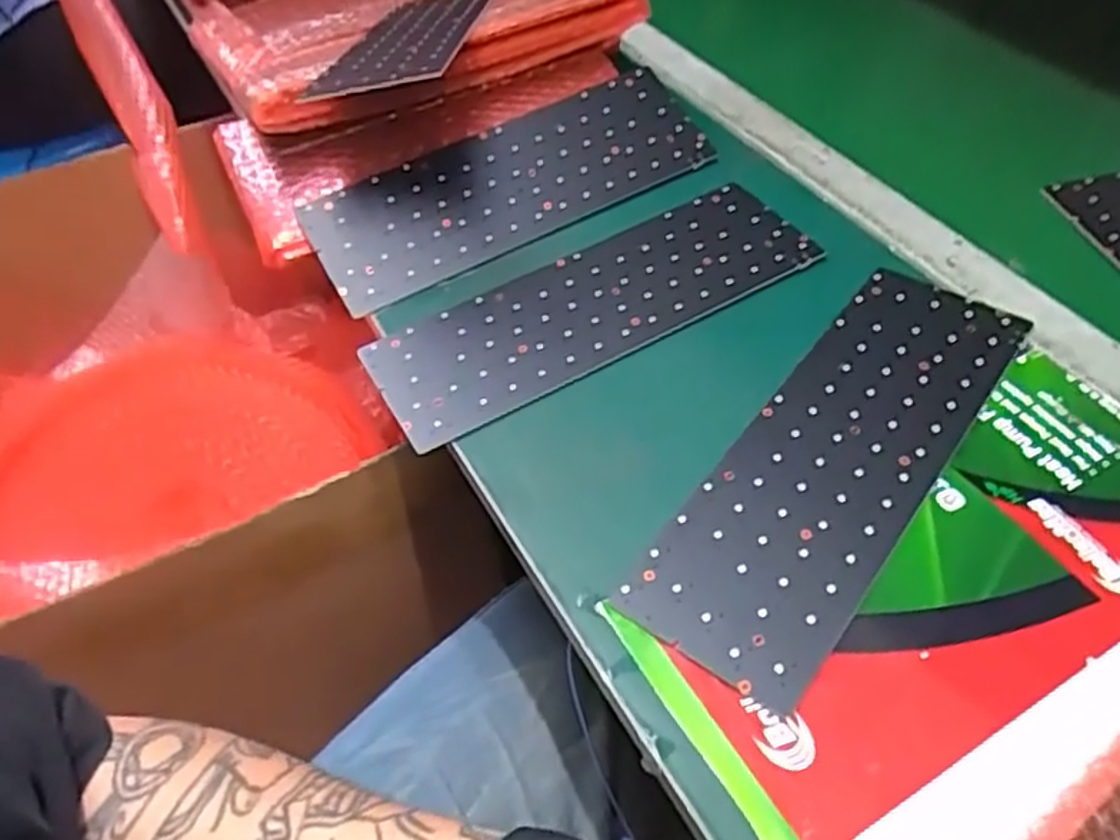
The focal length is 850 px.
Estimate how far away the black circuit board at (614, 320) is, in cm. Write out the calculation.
Endpoints: (387, 403), (778, 215)
Actual span ≈ 26.7 cm
Span in the image = sqrt((778 - 387)^2 + (403 - 215)^2) = 434 px
Distance from the camera = focal length * actual span / span in the image = 850 * 26.7 / 434 = 52.3 cm
